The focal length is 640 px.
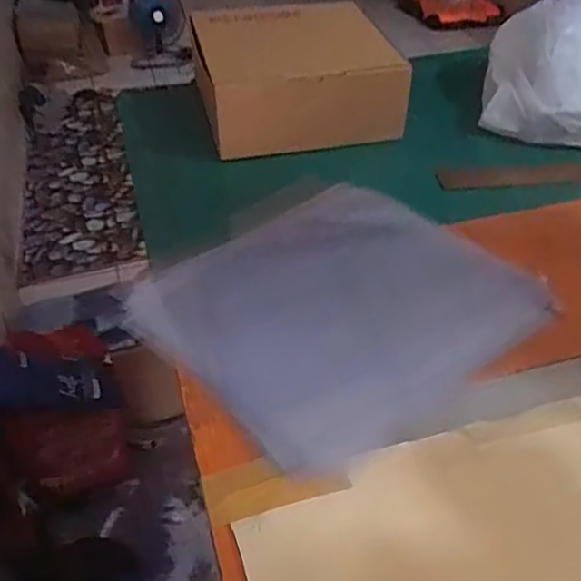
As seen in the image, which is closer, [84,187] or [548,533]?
[548,533]

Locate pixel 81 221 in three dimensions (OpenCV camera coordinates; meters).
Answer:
(-0.770, -0.254, 2.386)

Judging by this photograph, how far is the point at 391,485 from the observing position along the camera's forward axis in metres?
0.443

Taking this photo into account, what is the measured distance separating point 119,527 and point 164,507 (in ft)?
0.319

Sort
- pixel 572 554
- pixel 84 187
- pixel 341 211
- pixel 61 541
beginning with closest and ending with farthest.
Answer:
pixel 572 554 < pixel 341 211 < pixel 61 541 < pixel 84 187

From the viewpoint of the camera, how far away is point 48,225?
2283mm

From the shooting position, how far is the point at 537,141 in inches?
33.51

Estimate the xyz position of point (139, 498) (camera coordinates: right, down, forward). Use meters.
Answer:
(-0.319, 0.440, 1.341)

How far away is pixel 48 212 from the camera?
2.316m

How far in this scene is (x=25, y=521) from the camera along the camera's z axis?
4.037 feet

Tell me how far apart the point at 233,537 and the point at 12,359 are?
809 millimetres

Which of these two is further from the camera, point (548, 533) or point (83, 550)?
point (83, 550)

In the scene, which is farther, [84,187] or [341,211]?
[84,187]

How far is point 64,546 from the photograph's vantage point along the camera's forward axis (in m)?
1.250

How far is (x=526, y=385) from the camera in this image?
52.6 cm

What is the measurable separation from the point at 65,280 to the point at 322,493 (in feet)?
5.514

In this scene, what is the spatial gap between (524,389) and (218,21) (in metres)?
0.730

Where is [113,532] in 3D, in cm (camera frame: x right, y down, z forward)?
(-36.1, 49.5, 129.9)

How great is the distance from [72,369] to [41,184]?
1488 millimetres

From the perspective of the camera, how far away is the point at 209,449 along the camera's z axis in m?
0.477

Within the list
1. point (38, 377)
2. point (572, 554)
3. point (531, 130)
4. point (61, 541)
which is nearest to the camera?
point (572, 554)

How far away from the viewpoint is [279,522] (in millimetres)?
425

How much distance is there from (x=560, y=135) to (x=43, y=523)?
1150mm
